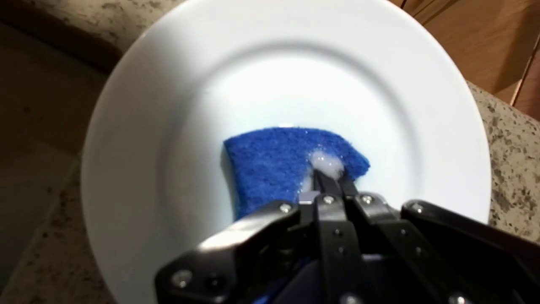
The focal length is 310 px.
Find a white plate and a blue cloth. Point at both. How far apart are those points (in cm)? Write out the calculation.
White plate: at (242, 66), depth ~ 16.8 cm
Blue cloth: at (268, 152), depth ~ 16.6 cm
Difference across the image ~ 4.9 cm
Depth difference = 16.8 - 16.6 = 0.2 cm
Distance = sqrt(difference across the image**2 + depth difference**2) = sqrt(4.9**2 + 0.2**2) = 4.9 cm
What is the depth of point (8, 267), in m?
0.294
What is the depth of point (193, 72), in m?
0.163
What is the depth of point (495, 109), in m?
0.207
